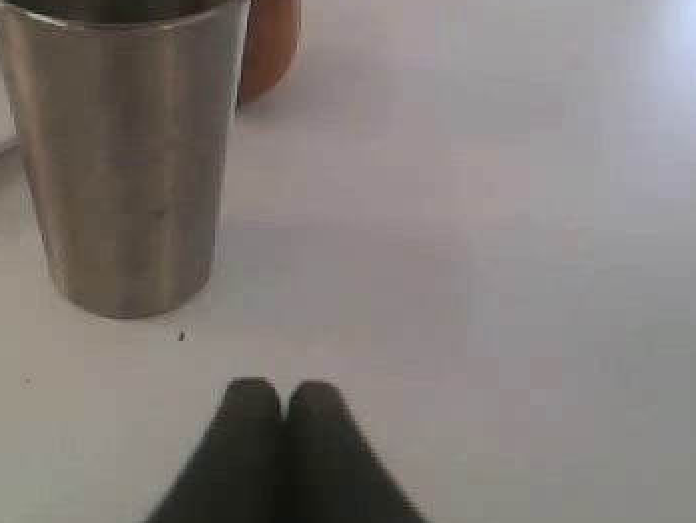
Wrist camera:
The steel tumbler @ (118, 104) sits 0.27 meters from the camera.
The wooden cup @ (276, 12) lies at roughly 0.43 meters from the camera.
The estimated depth of the surface at (505, 428) from the camera is 0.32 meters.
Measured point to point, the surface at (469, 364) and the surface at (505, 428) are 0.03 meters apart.
